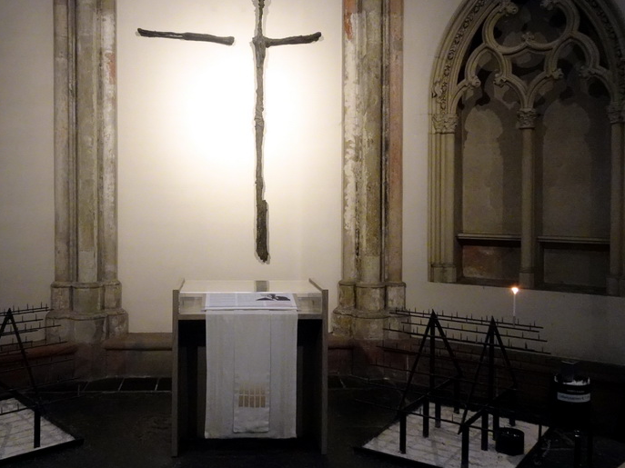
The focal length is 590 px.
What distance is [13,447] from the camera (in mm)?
3606

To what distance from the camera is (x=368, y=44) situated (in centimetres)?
539

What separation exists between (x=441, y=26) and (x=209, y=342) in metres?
3.56

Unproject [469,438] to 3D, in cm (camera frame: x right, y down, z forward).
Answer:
(103, 136, 409)

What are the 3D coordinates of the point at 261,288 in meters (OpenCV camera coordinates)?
(-0.35, 0.37, 3.96)

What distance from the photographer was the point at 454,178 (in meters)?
5.45

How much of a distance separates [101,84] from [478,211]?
3.67 m

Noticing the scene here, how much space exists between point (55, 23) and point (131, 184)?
5.28 feet

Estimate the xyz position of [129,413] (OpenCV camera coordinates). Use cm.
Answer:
(-139, 136, 440)

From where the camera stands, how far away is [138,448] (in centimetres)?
376

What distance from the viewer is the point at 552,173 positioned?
5.30m

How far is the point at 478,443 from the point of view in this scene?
3985mm

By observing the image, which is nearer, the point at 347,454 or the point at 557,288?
the point at 347,454

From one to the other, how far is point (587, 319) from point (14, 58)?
5213 mm

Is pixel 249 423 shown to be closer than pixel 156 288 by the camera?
Yes

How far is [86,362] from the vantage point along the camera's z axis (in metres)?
5.13

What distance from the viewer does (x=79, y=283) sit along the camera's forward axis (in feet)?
17.0

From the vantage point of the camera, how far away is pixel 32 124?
5025 millimetres

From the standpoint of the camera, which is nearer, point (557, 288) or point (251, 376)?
point (251, 376)

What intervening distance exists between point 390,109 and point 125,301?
307cm

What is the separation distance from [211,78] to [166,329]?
7.96ft
